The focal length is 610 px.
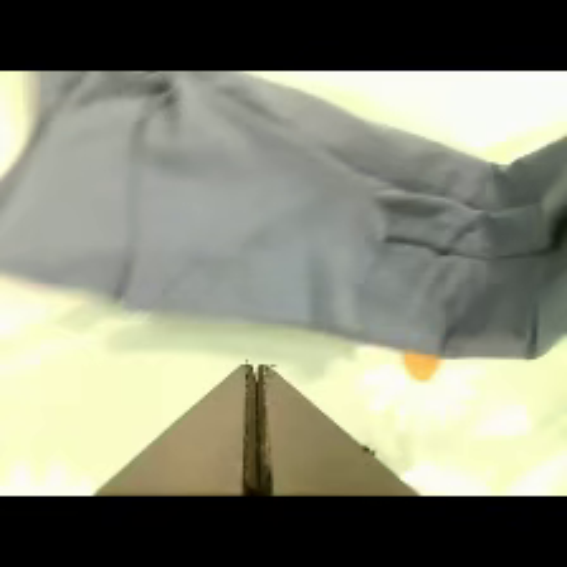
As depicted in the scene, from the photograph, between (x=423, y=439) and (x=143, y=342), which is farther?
(x=423, y=439)

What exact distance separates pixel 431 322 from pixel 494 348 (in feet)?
0.223

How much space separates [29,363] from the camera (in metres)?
0.358

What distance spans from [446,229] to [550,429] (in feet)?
0.650

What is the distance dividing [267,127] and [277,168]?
0.095 feet

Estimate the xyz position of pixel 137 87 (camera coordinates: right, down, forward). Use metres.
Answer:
(-0.081, -0.132, 0.388)

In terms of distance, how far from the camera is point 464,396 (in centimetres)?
48.8

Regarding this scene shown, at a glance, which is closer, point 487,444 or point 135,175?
point 135,175

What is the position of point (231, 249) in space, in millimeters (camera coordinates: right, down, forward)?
(-22, -30, 413)

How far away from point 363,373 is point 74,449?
0.684 ft

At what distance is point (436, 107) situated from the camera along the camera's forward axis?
49.3 cm

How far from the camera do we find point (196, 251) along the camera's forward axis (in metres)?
0.402

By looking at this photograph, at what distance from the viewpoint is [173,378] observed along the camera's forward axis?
39.2 centimetres

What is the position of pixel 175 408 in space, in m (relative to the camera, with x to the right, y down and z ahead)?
(-0.057, 0.074, 0.391)

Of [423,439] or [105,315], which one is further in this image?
[423,439]

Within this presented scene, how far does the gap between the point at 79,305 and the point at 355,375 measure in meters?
0.202

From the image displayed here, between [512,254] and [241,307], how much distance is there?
250mm

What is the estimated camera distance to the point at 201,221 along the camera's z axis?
40.5 cm

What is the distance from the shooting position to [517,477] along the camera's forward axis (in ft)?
1.654

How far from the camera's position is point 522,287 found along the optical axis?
51.6 cm

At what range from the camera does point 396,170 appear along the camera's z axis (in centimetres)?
47.3
